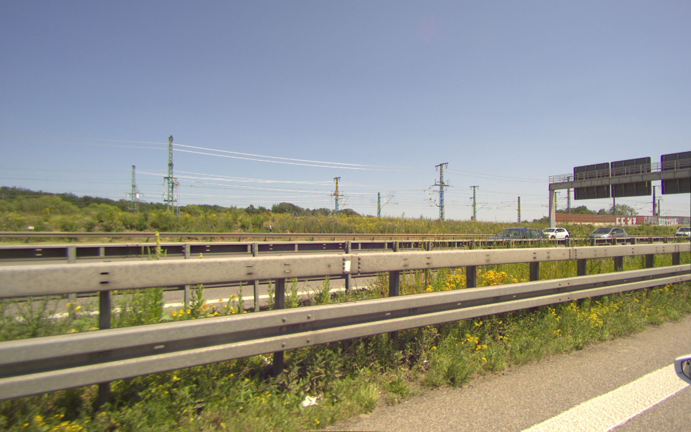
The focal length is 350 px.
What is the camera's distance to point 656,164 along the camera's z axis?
39.8m

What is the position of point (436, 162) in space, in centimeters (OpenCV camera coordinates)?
(1623, -988, 6532)

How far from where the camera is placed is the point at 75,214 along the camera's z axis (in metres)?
26.2

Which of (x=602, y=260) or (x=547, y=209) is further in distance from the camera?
(x=547, y=209)

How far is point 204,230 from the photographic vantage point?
25.0 m

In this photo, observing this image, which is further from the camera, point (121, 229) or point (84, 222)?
point (84, 222)

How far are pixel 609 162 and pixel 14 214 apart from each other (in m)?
59.3

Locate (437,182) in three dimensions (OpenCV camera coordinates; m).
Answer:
(16.20, -6.25, 64.37)

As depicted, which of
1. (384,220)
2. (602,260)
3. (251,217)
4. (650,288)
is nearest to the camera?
(650,288)

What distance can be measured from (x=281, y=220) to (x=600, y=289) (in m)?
27.8

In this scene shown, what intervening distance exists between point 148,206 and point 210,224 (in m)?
7.80

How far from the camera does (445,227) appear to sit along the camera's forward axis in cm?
4284

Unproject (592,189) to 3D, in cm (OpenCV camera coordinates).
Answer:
(3095, -360, 4479)

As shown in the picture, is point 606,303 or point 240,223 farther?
point 240,223

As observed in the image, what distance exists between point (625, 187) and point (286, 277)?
5246 centimetres

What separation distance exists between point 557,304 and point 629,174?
47265 millimetres

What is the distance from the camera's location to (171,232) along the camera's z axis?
943 inches

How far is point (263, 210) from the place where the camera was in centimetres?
3288

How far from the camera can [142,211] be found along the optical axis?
27.8 meters

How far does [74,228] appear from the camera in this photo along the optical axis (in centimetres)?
2130

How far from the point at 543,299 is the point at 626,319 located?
4.54 feet

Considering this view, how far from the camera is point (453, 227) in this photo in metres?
43.4

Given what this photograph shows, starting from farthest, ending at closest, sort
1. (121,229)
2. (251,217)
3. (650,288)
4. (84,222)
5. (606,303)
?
(251,217) → (84,222) → (121,229) → (650,288) → (606,303)
